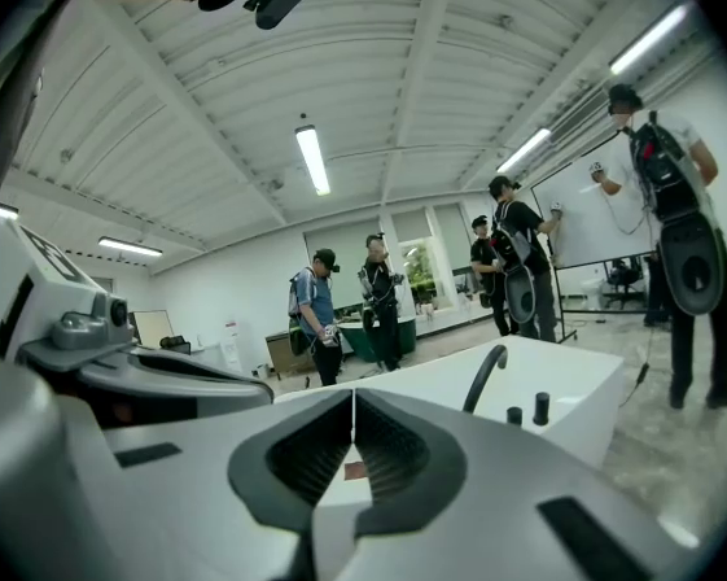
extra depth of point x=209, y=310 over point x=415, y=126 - 138 cm
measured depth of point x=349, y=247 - 368 cm
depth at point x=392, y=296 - 240 cm
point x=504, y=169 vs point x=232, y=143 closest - Point x=232, y=143
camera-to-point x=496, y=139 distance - 218 cm
